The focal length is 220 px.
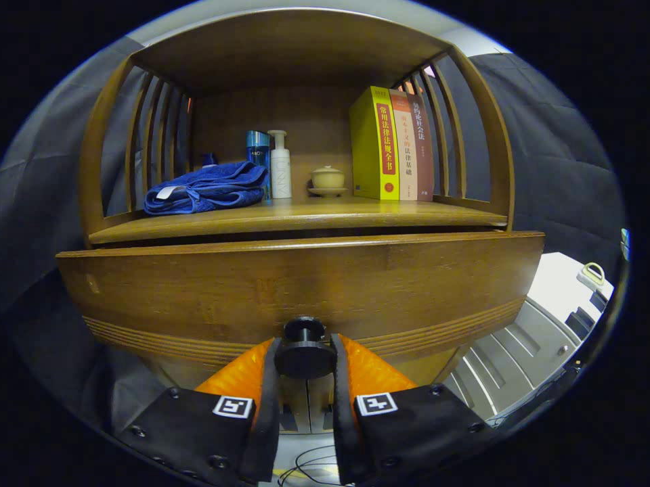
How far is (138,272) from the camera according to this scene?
0.140m

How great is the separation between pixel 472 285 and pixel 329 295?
0.145 m

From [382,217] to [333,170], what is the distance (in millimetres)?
317

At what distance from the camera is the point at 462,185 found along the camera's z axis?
12.98 inches

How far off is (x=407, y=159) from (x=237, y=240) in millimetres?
373

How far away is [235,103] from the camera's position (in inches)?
18.32

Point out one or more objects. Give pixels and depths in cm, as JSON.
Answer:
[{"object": "white pump bottle", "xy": [280, 166], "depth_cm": 49.6}, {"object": "small lidded cup", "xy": [328, 179], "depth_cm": 48.5}, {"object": "folded blue towel", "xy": [208, 187], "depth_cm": 27.1}, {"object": "countertop", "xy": [300, 214], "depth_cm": 20.9}]

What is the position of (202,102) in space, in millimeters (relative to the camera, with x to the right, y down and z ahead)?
(-344, -486, 443)

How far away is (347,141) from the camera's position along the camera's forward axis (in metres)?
0.542

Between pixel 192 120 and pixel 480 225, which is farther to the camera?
pixel 192 120

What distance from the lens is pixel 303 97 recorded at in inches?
19.17

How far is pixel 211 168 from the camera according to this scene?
1.068 feet

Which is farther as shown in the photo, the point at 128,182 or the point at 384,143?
the point at 384,143

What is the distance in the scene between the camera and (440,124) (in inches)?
13.57

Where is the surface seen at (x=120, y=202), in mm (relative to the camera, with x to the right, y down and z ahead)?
(-341, -87, 248)

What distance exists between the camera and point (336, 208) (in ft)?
0.841

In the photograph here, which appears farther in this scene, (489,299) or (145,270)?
(489,299)

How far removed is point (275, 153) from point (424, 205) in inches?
14.41
